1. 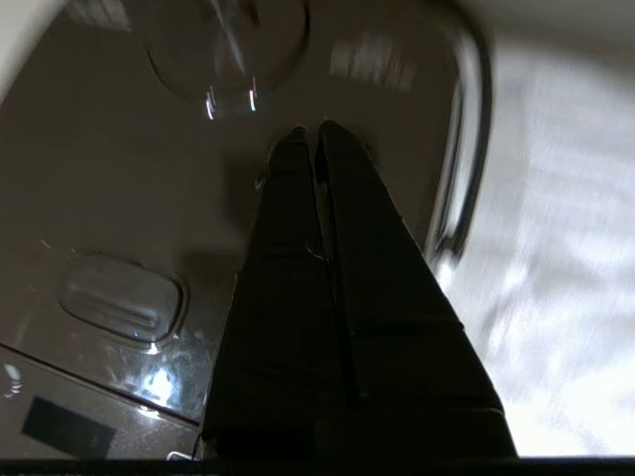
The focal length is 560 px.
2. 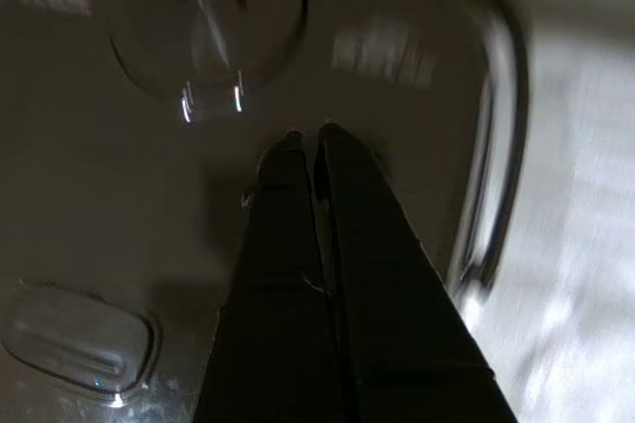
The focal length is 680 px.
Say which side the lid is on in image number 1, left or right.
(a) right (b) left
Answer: (b)
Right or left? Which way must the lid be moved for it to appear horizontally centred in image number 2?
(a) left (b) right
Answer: (b)
